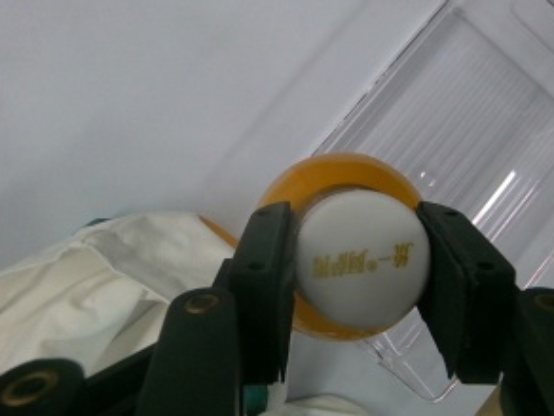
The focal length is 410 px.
Q: Find the distance between pixel (372,52) and the cap at (363,259). (in inches)
A: 10.8 inches.
Q: Determine whether the cap at (363,259) is positioned farther from the camera than pixel (372,52).
A: No.
Q: What's the distance from my viewpoint to pixel (8,21)? (in inches)
A: 12.6 inches.
Q: please estimate depth for pixel (164,107)
(in inches)
A: 12.6 inches.
Q: Which one is farther, camera-wise: pixel (71,82) or pixel (340,293)?
A: Pixel (71,82).
Q: Is pixel (353,97) out past 10 inches from the camera?
A: Yes.
